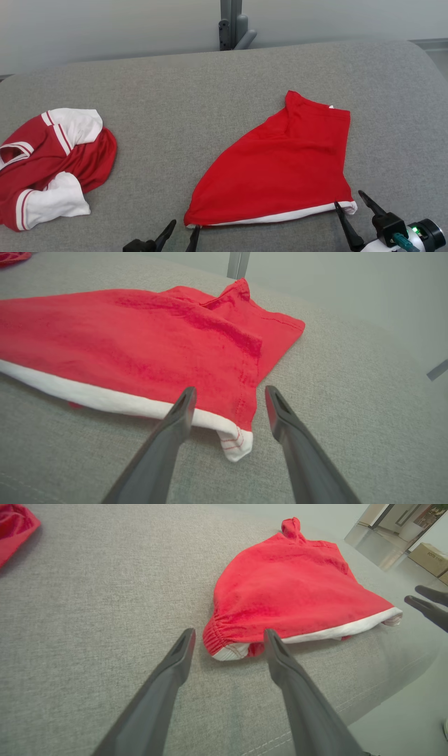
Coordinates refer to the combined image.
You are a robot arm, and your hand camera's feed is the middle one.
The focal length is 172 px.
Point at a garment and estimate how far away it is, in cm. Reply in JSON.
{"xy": [140, 340], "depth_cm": 17.3}
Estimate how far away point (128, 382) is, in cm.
13.1
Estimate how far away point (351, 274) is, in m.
0.590
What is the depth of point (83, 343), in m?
0.146
